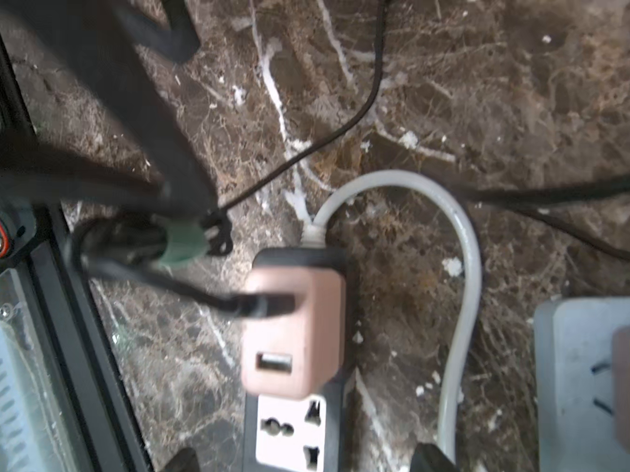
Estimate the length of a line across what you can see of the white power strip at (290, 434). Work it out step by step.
Actual size: about 3.4 cm
Edge pixels: (256, 433), (325, 436)
Size in the image = sqrt((325 - 256)^2 + (436 - 433)^2) = 69 px
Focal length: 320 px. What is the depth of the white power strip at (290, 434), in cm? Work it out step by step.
Depth = focal length * actual size / size in the image = 320 * 3.4 / 69 = 15.8 cm
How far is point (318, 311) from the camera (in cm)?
10.5
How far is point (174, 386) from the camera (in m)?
0.21
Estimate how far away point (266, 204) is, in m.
0.19
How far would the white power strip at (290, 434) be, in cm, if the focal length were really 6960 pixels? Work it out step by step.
Depth = focal length * actual size / size in the image = 6960 * 3.4 / 69 = 343.0 cm
